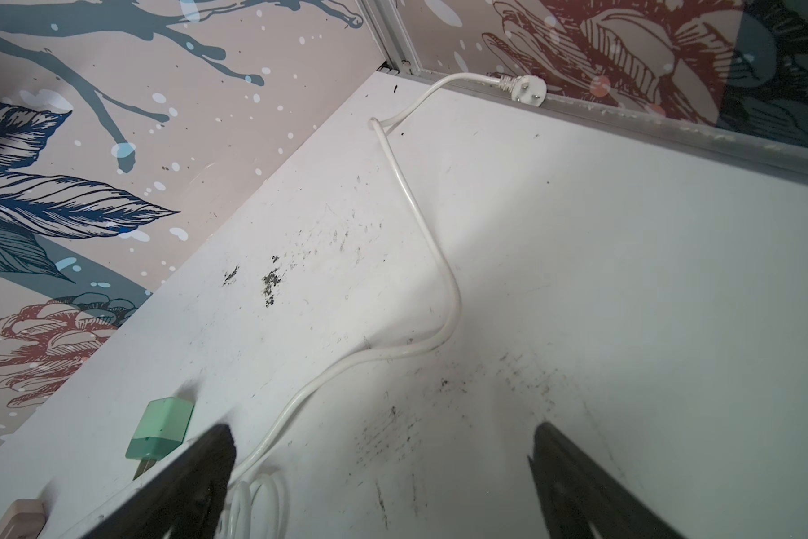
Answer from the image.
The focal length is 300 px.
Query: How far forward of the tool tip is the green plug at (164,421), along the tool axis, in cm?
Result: Close to 12.1 centimeters.
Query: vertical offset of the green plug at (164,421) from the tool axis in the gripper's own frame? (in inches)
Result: It's 5.9 inches down in the gripper's frame.
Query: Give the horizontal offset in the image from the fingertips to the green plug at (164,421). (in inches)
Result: Roughly 7.5 inches to the left.
